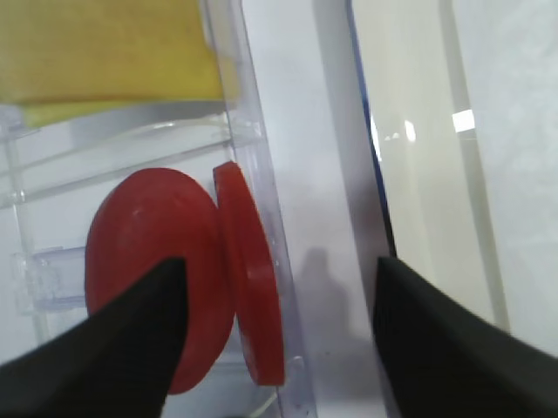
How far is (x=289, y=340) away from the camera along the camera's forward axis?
0.203 metres

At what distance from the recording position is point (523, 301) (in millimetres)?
159

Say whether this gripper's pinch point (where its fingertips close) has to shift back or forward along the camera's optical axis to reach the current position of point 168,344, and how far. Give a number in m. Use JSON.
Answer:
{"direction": "back", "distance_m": 0.018}

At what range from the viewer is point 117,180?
0.792 ft

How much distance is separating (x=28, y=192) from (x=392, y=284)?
0.828ft

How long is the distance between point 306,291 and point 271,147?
0.227ft

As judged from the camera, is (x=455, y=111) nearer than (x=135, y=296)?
No

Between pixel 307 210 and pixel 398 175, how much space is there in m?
0.045

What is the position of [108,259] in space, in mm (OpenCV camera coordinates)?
(-56, 23, 141)

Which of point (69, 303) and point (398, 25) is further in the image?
point (69, 303)

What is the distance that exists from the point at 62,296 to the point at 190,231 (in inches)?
5.45

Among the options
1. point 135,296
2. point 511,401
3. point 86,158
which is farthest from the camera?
point 86,158

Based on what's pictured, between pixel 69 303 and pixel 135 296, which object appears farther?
pixel 69 303

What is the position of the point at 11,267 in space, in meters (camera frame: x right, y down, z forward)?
(-0.176, 0.052, 0.283)

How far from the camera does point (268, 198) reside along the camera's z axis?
202 millimetres

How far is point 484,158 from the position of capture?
0.162 m

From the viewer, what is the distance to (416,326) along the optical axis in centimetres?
9.0

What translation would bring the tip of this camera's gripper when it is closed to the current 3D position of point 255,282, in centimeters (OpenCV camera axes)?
(-0.8, -0.1, 0.4)

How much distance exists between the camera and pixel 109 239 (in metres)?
0.143

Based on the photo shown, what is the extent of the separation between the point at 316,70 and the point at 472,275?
10.7cm

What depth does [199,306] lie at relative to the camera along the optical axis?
17.3cm

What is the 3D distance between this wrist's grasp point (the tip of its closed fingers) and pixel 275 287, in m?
0.006

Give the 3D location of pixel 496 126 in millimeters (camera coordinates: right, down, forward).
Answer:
(80, -23, 159)

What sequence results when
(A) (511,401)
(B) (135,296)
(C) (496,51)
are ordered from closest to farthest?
(A) (511,401), (B) (135,296), (C) (496,51)

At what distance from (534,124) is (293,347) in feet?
0.452

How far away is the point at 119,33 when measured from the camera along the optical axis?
0.162 meters

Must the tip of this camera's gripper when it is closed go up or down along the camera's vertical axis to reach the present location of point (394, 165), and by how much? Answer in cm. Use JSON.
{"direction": "up", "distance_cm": 3.7}
